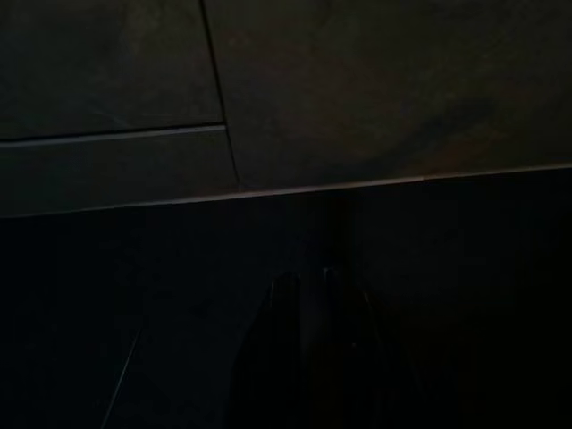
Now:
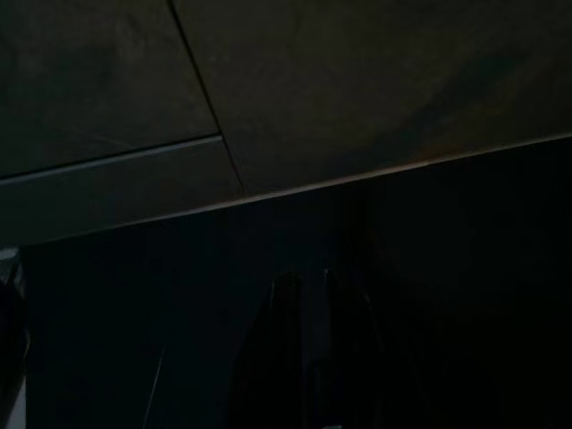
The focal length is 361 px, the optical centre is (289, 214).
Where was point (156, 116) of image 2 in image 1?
[160, 96]
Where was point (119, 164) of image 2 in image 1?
[112, 143]
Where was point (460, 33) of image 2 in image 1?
[487, 50]
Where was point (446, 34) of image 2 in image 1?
[473, 48]
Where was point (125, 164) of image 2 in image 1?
[119, 144]
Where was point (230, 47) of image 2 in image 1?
[251, 31]
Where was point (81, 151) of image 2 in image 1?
[73, 124]
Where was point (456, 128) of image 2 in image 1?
[460, 147]
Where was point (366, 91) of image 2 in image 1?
[382, 98]
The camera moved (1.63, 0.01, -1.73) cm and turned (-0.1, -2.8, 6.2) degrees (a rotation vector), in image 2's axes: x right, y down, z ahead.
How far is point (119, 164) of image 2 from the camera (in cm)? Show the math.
Match in image 1: (112, 143)
Lens distortion: small
With the camera's turn undone = (112, 143) rotated by (0.1, 2.8, -6.2) degrees = (127, 162)
Disparity in x = 127 - 119 = 8 px, too small to triangulate
Depth ≈ 40.7 cm
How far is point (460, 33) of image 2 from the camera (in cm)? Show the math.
Match in image 1: (487, 50)
Lens distortion: small
With the camera's turn undone = (487, 50) rotated by (0.1, 2.8, -6.2) degrees = (491, 23)
Disparity in x = 491 - 460 = 31 px
Pixels from centre = 491 - 289 = 202 px
Depth = (focal length · move right - pixels from centre · move ahead) / disparity = (361 · 1.63 - 202 · (-1.73)) / 31 = (588.43 - (-349.46)) / 31 = 937.89 / 31 = 30.3 cm
